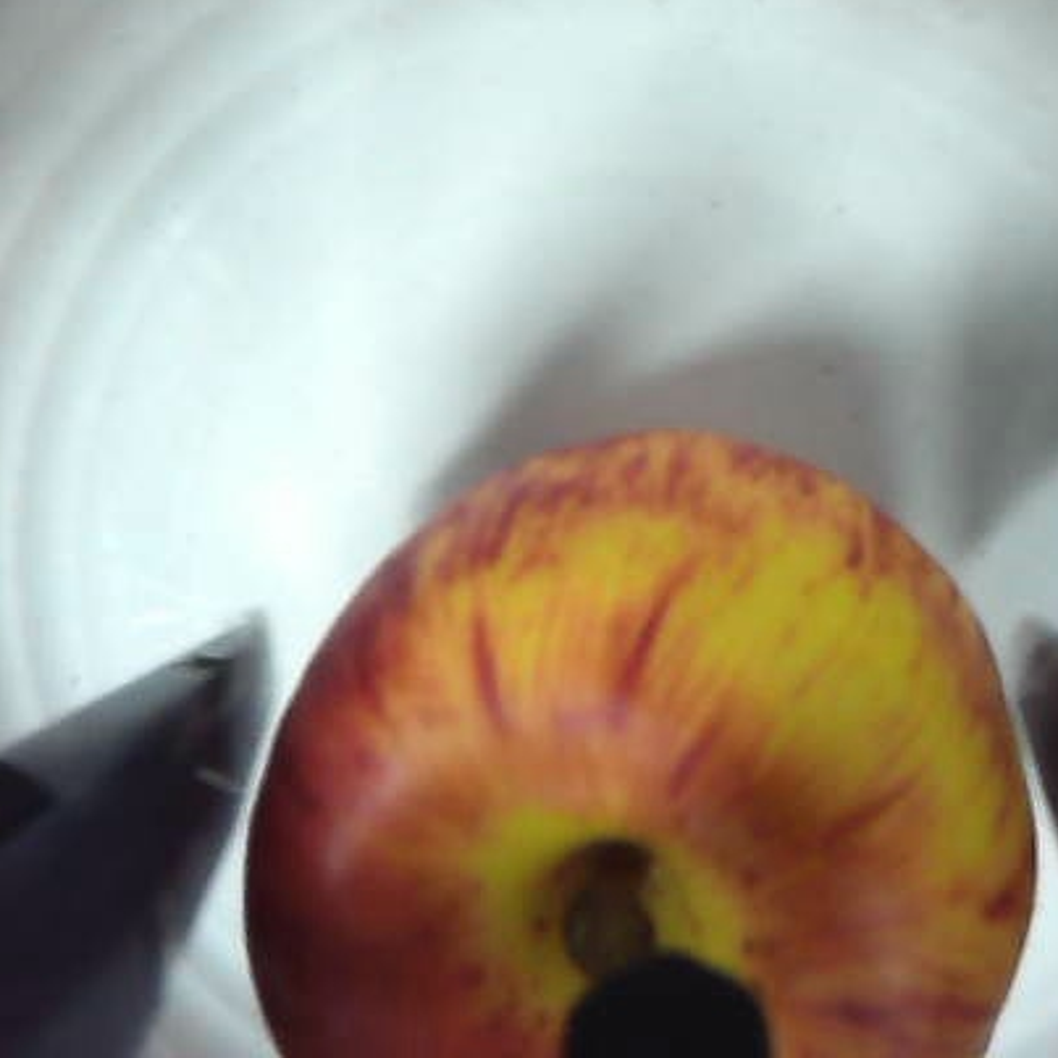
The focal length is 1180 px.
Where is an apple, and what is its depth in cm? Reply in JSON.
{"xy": [644, 757], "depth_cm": 8.4}
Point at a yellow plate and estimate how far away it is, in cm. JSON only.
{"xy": [576, 143], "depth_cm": 13.6}
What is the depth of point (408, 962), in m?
0.089
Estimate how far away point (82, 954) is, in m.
0.093
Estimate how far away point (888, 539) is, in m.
0.098
